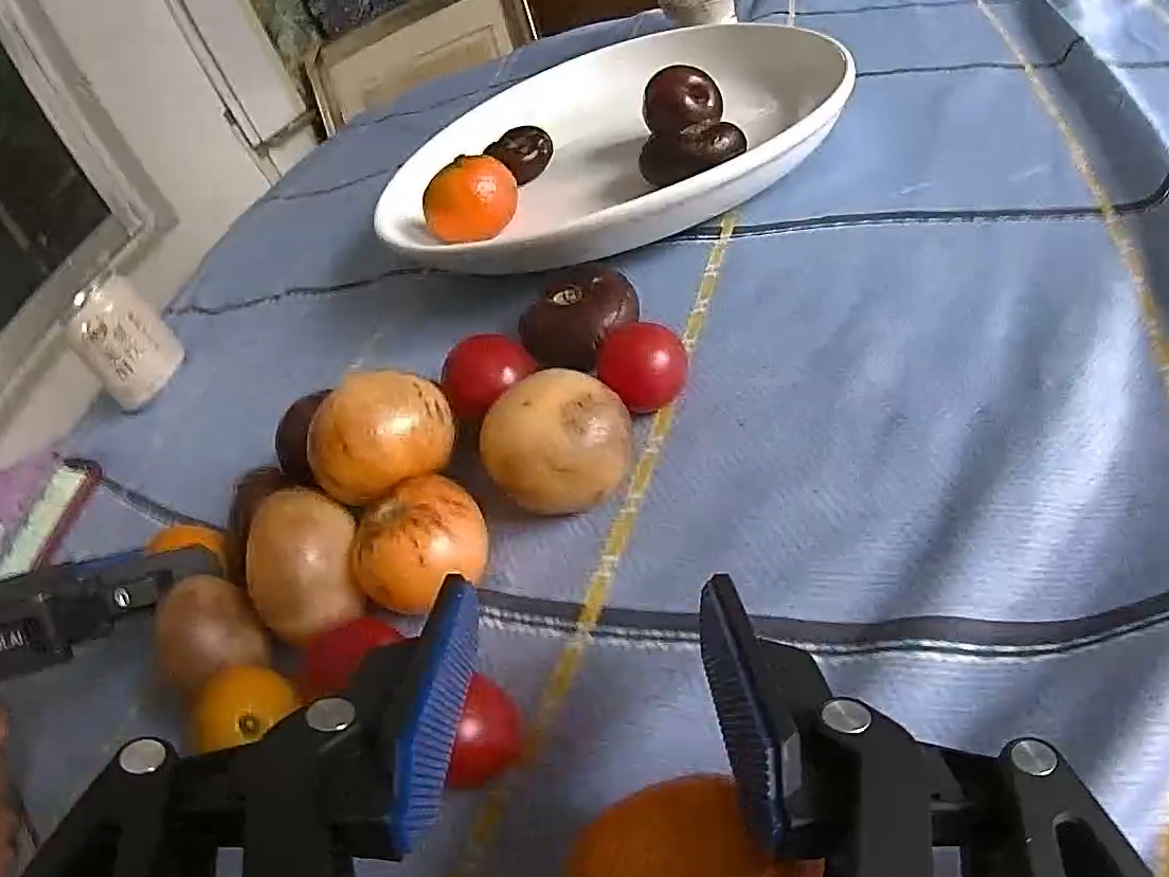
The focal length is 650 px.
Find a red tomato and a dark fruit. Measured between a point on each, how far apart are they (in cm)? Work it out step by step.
Red tomato: pixel (640, 362), depth: about 18.6 cm
Dark fruit: pixel (587, 300), depth: about 21.6 cm
Offset across the image: about 2.8 cm
Depth offset = 21.6 - 18.6 = 3.0 cm
Distance = sqrt(offset across the image^2 + depth offset^2) = sqrt(2.8^2 + 3.0^2) = 4.1 cm
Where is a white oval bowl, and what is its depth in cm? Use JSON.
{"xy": [787, 81], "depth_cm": 30.3}
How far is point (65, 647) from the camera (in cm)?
13.1
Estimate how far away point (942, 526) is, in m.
0.137
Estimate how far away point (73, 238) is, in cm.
107.2
